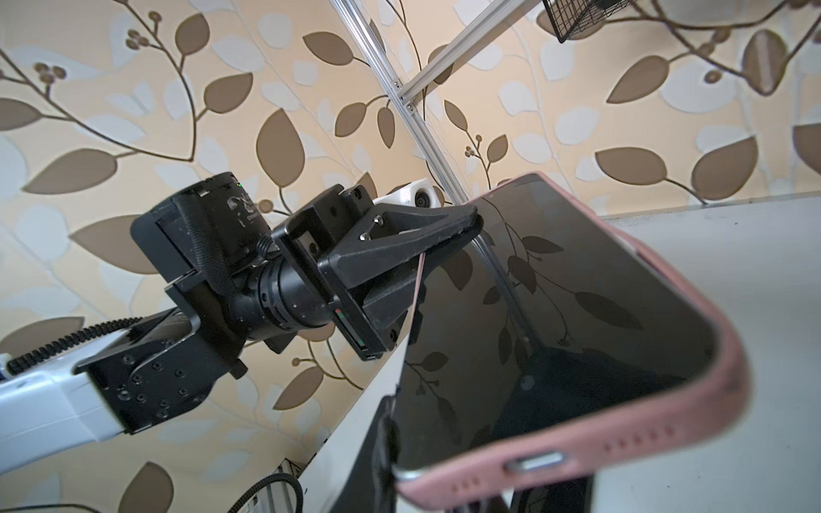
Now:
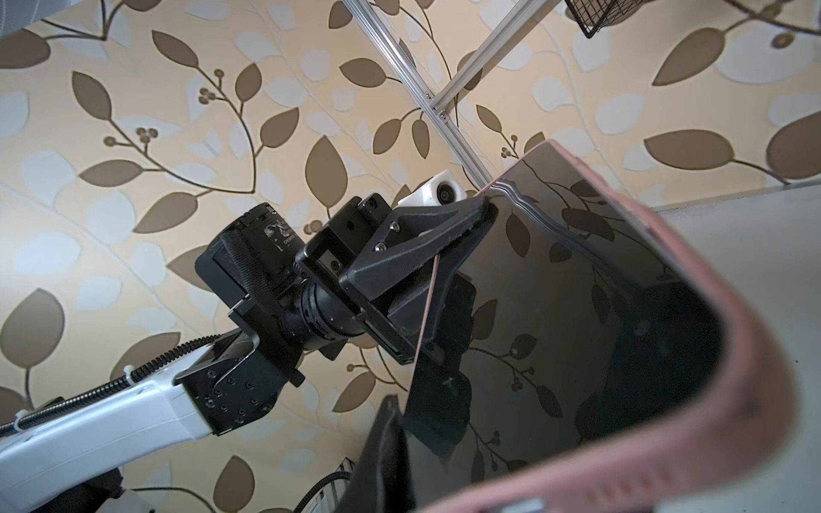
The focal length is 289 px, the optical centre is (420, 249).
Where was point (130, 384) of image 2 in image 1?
[5, 376]
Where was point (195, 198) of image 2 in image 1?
[114, 158]
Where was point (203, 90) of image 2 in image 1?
[132, 32]
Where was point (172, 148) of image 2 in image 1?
[85, 96]
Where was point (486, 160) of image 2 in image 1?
[450, 157]
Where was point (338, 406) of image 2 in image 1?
[280, 403]
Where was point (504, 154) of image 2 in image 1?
[468, 153]
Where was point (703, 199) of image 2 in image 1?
[639, 212]
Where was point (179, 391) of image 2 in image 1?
[81, 382]
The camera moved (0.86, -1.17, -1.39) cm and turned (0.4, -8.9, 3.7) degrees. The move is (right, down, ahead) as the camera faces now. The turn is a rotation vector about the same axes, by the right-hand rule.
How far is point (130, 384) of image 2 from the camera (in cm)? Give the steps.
In image 1: (5, 376)
Lens distortion: small, but non-square pixels can throw off triangulation
Estimated depth ≈ 24.0 cm
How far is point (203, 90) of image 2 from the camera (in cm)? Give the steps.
In image 1: (132, 32)
Lens distortion: small, but non-square pixels can throw off triangulation
Estimated depth ≈ 58.1 cm
